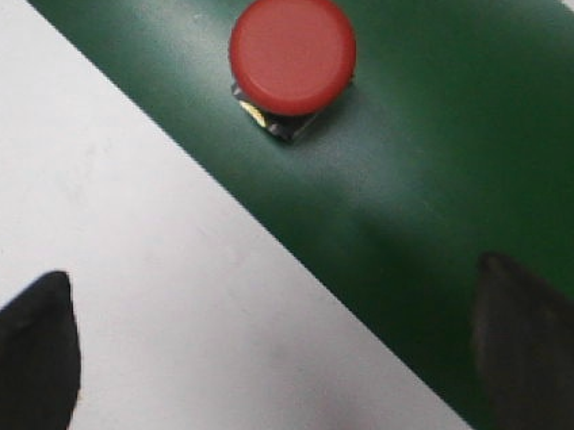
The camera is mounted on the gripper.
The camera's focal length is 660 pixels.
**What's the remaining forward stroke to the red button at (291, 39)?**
85 mm along the approach axis.

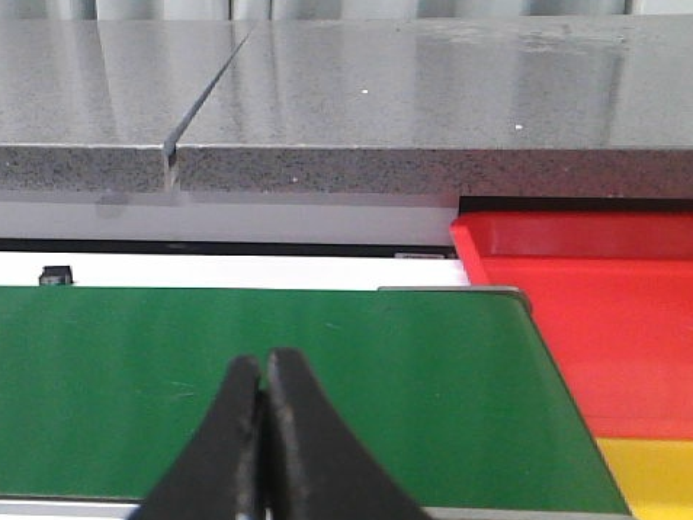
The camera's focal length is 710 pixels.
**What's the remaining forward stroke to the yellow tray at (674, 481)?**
169 mm along the approach axis.

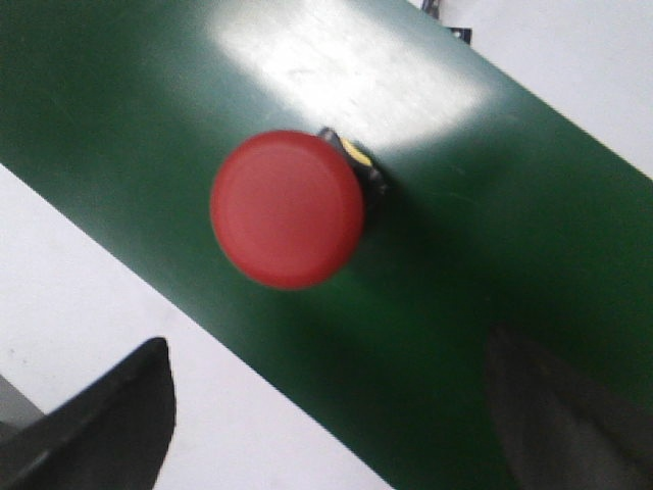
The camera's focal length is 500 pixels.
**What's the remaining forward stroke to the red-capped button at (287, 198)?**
9 mm along the approach axis.

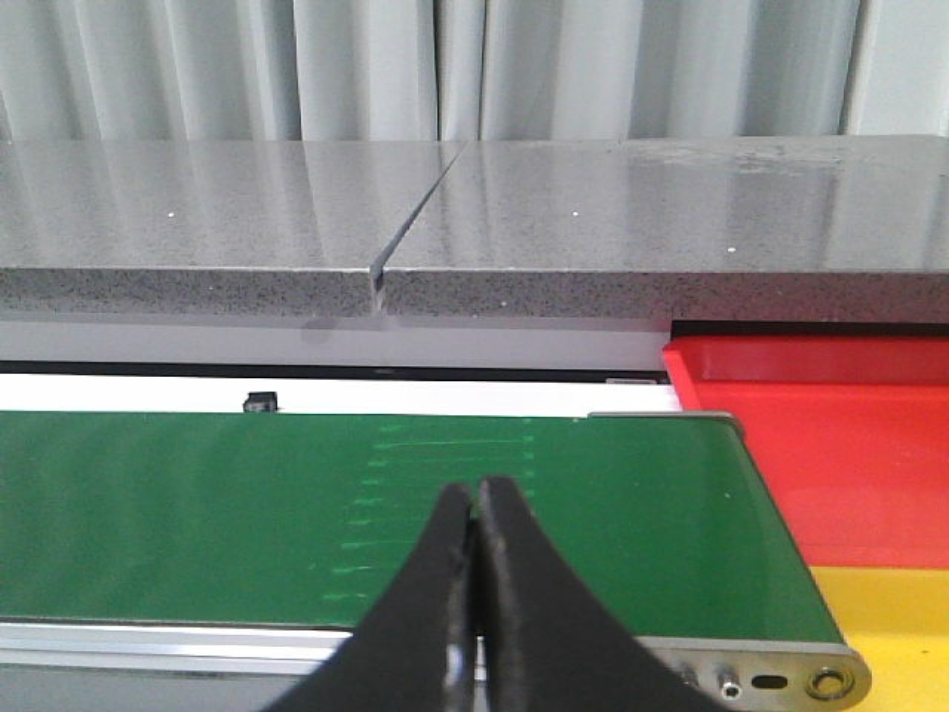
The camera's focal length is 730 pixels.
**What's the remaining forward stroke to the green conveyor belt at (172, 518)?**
170 mm along the approach axis.

